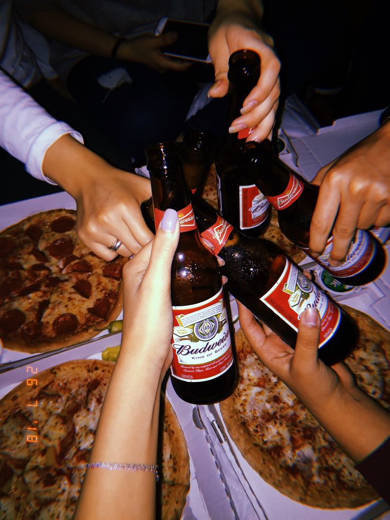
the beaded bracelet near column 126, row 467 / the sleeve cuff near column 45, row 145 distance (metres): 0.327
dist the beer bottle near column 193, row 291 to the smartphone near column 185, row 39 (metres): 0.440
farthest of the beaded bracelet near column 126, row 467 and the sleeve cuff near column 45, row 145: sleeve cuff
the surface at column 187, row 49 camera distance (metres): 0.552
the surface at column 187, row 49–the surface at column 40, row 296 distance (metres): 0.439
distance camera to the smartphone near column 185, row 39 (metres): 0.544
